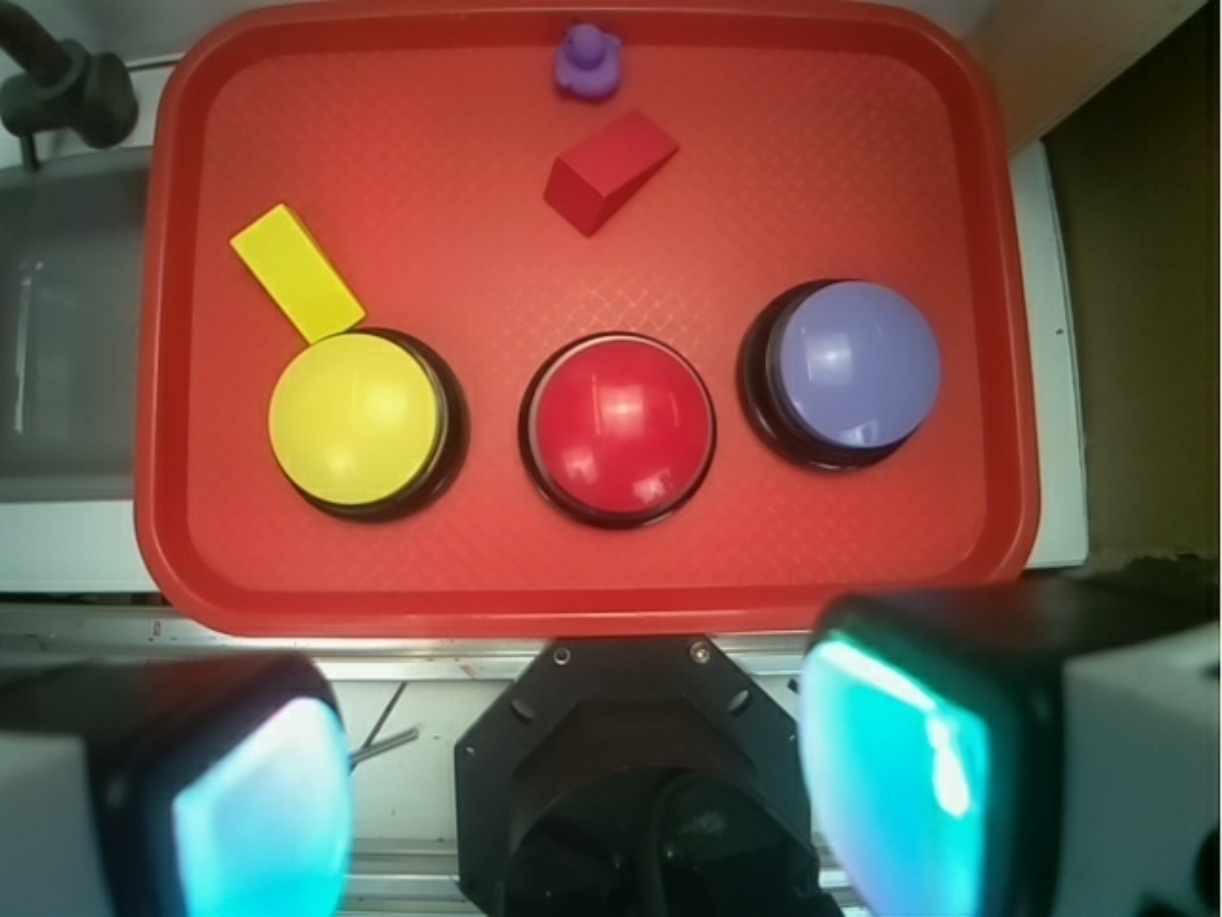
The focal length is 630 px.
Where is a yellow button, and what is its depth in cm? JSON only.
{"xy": [359, 421], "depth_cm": 25.2}
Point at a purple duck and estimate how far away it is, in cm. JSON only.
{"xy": [592, 58], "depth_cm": 29.2}
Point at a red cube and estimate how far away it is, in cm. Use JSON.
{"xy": [608, 170], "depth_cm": 28.6}
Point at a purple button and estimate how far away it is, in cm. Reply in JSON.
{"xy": [850, 367], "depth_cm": 26.1}
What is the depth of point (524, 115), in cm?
30.3
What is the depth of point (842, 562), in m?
0.291
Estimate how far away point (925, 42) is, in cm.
29.8
